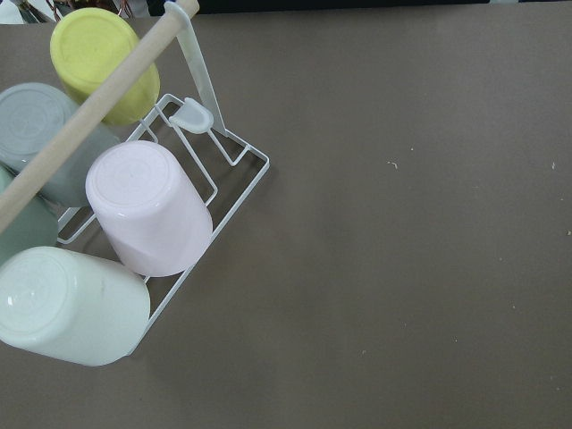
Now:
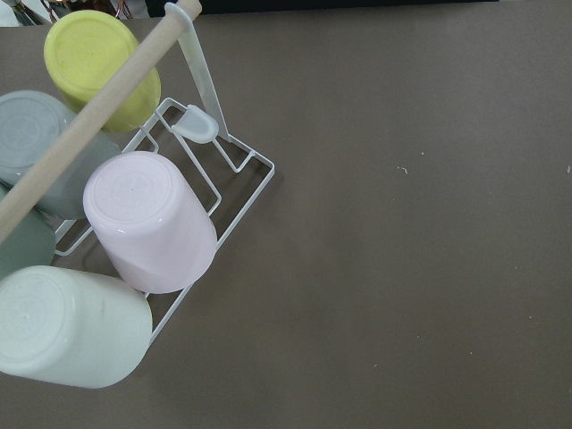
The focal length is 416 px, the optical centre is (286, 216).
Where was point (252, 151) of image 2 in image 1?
[248, 145]
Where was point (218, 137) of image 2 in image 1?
[214, 130]
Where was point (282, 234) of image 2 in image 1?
[276, 225]
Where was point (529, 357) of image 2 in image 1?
[512, 345]
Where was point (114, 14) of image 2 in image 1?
[117, 13]
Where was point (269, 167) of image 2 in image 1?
[264, 161]
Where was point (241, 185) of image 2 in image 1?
[237, 178]
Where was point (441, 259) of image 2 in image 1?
[429, 250]
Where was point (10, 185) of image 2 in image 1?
[16, 171]
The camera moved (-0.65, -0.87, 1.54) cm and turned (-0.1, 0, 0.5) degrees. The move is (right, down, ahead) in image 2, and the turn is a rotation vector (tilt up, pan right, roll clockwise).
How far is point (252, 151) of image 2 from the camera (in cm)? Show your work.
Match in image 1: (248, 145)
Lens distortion: small
With the camera's turn undone = (248, 145) rotated by (0.1, 0, -0.5) degrees = (247, 145)
Shift in y = 145 − 151 = -6 px, too small to triangulate
Estimated depth ≈ 40.1 cm
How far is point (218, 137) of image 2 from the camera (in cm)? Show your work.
Match in image 1: (214, 130)
Lens distortion: small
With the camera's turn undone = (214, 130) rotated by (0.1, 0, -0.5) degrees = (213, 130)
Shift in y = 130 − 137 = -7 px, too small to triangulate
Estimated depth ≈ 41.7 cm
